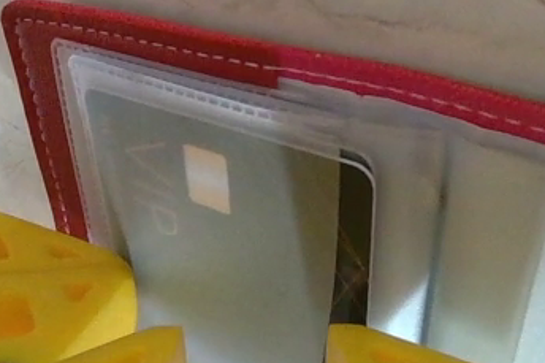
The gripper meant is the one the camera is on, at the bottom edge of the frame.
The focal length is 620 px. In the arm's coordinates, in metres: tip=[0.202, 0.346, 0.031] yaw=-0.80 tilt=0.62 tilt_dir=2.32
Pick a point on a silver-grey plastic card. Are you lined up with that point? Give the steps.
Silver-grey plastic card: pixel (221, 232)
Where the gripper would land if lowered straight down: (289, 319)
Gap right in the image ≈ -0.012 m
Gap up in the image ≈ 0.012 m
Image right, in the arm's axes = (cos(yaw), sin(yaw)) = (cos(-0.80), sin(-0.80)) = (0.697, -0.717)
Image up, in the arm's axes = (-sin(yaw), cos(yaw)) = (0.717, 0.697)
Move = gap right × image right + gap up × image up = -0.012 × (0.697, -0.717) + 0.012 × (0.717, 0.697) = (0.000, 0.017) m
Goal = tip + move = (0.202, 0.346) + (0.000, 0.017) = (0.202, 0.363) m
Length of the move = √(0.000² + 0.017²) = 0.017 m
Lined up (within 0.02 m)? 0.017 < 0.02, so yes
